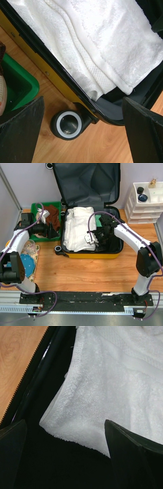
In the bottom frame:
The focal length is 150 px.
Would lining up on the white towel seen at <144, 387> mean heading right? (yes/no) yes
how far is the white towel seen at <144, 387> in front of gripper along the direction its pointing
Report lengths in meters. 0.069 meters
